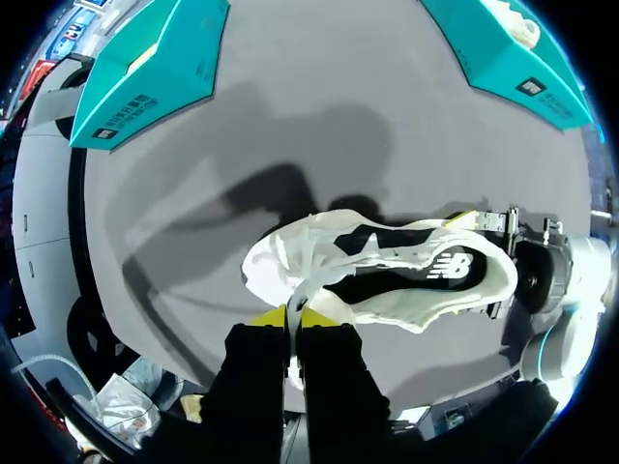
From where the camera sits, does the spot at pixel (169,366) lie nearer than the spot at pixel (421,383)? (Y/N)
N
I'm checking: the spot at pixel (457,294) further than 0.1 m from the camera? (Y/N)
Y
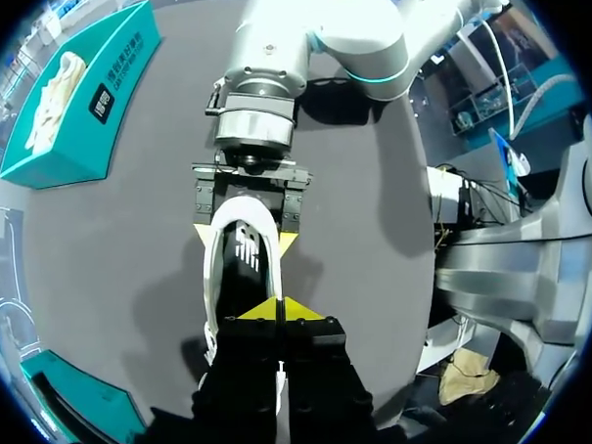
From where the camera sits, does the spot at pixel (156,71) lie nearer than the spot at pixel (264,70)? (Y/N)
N
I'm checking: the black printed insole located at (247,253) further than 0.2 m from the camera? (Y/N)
Y
